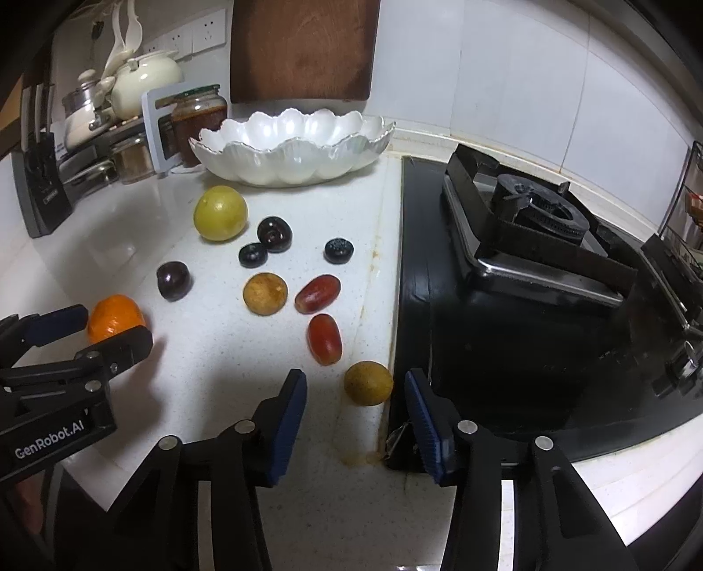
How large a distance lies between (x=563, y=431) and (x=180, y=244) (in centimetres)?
33.4

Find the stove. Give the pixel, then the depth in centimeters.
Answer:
[527,272], 19.2 centimeters

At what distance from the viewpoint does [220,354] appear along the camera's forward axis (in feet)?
0.47

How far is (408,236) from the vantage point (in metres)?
0.23

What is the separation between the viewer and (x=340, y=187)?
11.97 inches

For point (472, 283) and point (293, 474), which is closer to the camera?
point (293, 474)

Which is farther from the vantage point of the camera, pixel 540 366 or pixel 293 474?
pixel 540 366

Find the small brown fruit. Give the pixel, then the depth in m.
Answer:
[368, 382], 0.118 m

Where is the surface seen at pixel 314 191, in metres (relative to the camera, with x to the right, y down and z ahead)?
(-0.047, -0.126, 0.292)

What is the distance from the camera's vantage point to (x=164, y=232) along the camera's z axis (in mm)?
230

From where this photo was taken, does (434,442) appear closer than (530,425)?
Yes

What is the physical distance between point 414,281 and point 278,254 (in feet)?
0.35

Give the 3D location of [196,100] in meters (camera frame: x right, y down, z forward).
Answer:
(-0.254, -0.321, 0.285)

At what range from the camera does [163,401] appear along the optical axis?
11.6 cm

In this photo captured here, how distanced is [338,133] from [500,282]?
1.235 ft

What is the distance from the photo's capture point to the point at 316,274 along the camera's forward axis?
19.4cm

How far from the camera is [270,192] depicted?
0.29 metres

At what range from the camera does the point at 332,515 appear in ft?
0.29

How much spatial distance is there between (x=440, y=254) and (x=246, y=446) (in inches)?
7.66
